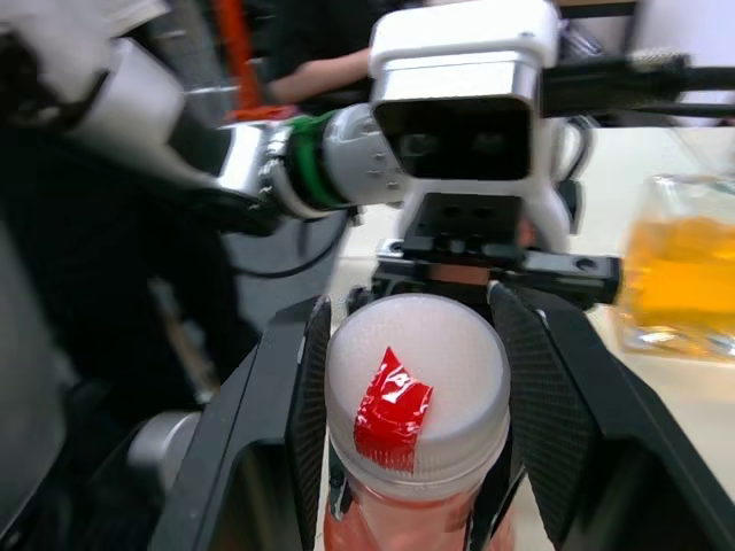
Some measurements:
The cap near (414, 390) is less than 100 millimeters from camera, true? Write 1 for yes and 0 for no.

1

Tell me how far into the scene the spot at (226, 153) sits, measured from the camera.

Seen from the camera, the spot at (226, 153) lies at a depth of 287 millimeters.

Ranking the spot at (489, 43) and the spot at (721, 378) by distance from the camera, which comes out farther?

Of the spot at (489, 43) and the spot at (721, 378), the one farther from the camera is the spot at (721, 378).

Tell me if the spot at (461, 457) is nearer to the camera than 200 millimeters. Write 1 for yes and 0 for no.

1

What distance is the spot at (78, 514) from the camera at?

The depth of the spot at (78, 514) is 299 millimeters.

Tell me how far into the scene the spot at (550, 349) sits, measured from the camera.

The photo places the spot at (550, 349) at a depth of 68 millimeters.

